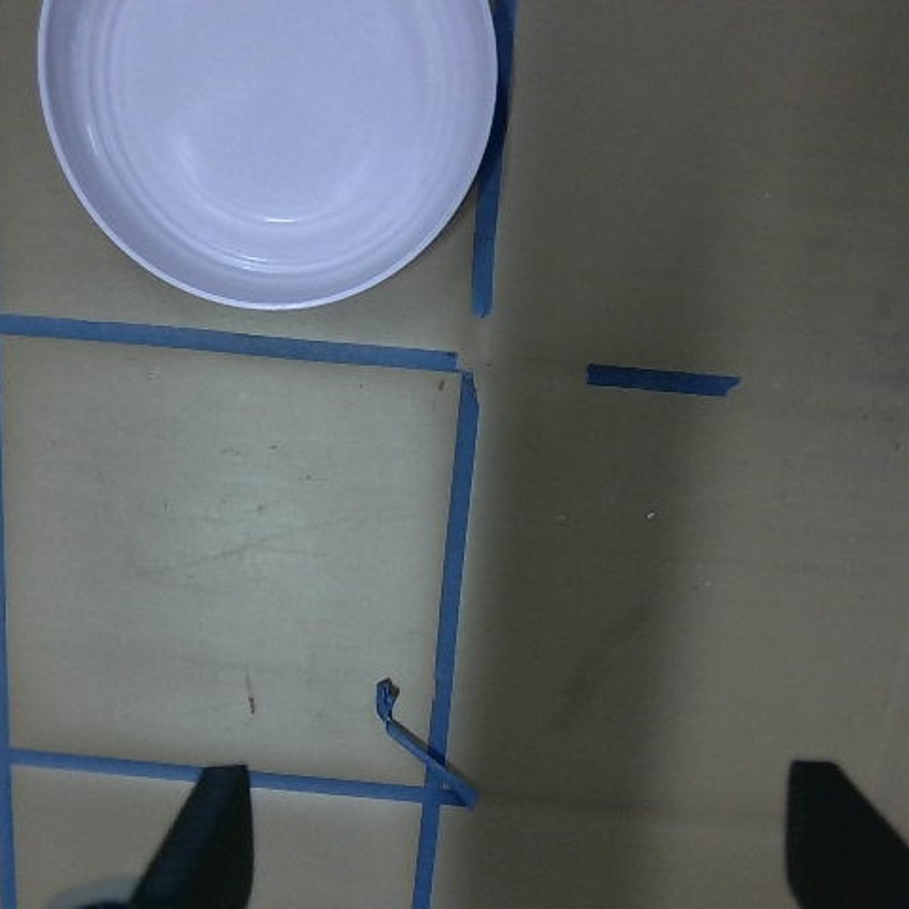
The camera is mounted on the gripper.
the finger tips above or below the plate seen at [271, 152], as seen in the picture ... below
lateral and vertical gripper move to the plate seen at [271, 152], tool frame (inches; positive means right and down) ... [-3.8, -6.8]
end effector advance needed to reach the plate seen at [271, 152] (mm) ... 263
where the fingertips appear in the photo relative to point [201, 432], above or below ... below
